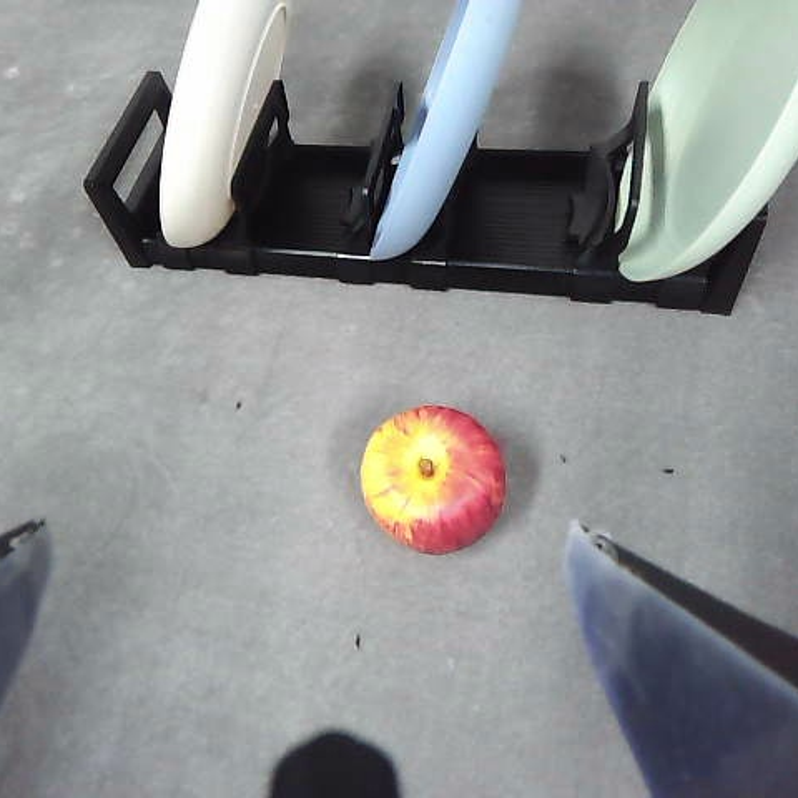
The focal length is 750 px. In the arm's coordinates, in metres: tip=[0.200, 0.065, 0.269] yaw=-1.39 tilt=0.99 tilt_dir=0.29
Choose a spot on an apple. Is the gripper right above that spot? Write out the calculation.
Apple: at (433, 481)
Spot straight below the gripper: (414, 776)
Gap right in the image: about 0.021 m
Gap up in the image: about 0.116 m
Image right, in the arm's axes = (cos(yaw), sin(yaw)) = (cos(-1.39), sin(-1.39)) = (0.180, -0.984)
Image up, in the arm's axes = (-sin(yaw), cos(yaw)) = (0.984, 0.180)
Move = gap right * image right + gap up * image up = 0.021 * (0.180, -0.984) + 0.116 * (0.984, 0.180) = (0.118, 0.000) m
Goal = tip + move = (0.200, 0.065) + (0.118, 0.000) = (0.318, 0.065) m
Distance to move = sqrt(0.118^2 + 0.000^2) = 0.118 m
Lined up (within 0.02 m)? 0.118 >= 0.02, so no
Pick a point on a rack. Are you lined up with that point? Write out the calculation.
Rack: at (330, 223)
Spot straight below the gripper: (414, 776)
Gap right in the image: about -0.036 m
Gap up in the image: about 0.350 m
Image right, in the arm's axes = (cos(yaw), sin(yaw)) = (cos(-1.39), sin(-1.39)) = (0.180, -0.984)
Image up, in the arm's axes = (-sin(yaw), cos(yaw)) = (0.984, 0.180)
Move = gap right * image right + gap up * image up = -0.036 * (0.180, -0.984) + 0.350 * (0.984, 0.180) = (0.338, 0.098) m
Goal = tip + move = (0.200, 0.065) + (0.338, 0.098) = (0.538, 0.163) m
Distance to move = sqrt(0.338^2 + 0.098^2) = 0.352 m
Lined up (within 0.02 m)? 0.352 >= 0.02, so no
